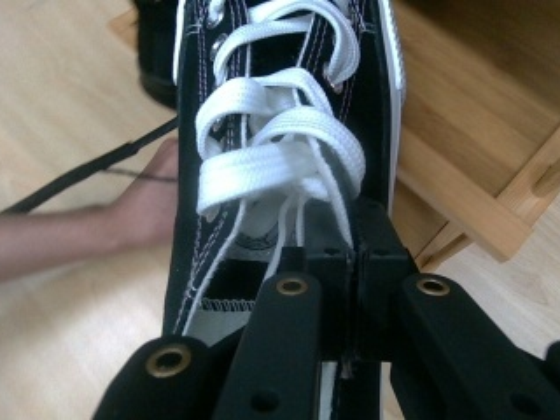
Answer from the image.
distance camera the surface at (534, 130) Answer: 19.1 centimetres
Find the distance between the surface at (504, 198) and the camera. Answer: 17.6 centimetres
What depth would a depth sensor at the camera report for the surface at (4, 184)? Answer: 40.8 centimetres
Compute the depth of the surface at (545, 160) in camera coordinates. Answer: 18.1 centimetres
